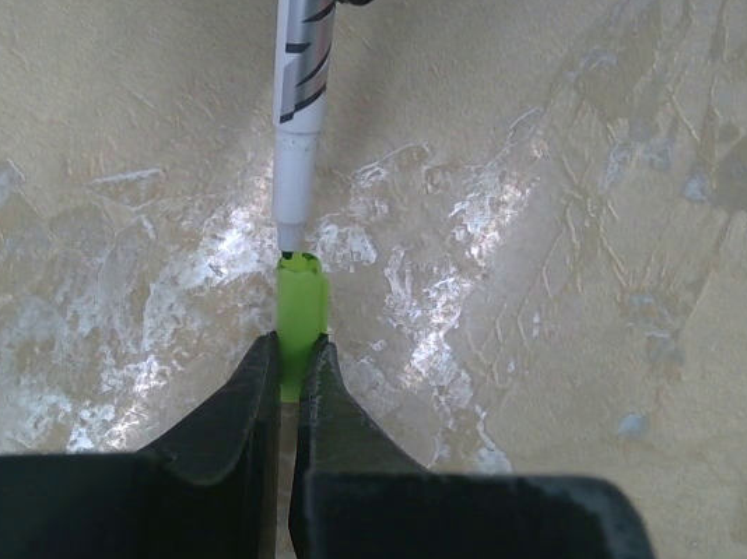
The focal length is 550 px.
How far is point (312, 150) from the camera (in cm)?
10.9
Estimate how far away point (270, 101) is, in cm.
16.3
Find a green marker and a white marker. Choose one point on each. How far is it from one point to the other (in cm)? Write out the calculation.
Green marker: at (302, 285), depth ≈ 13.4 cm
White marker: at (305, 23), depth ≈ 9.3 cm
Offset across the image ≈ 4.7 cm
Depth offset = 13.4 - 9.3 = 4.1 cm
Straight-line distance = √(offset across the image² + depth offset²) = √(4.7² + 4.1²) = 6.2 cm
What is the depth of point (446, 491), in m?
0.034
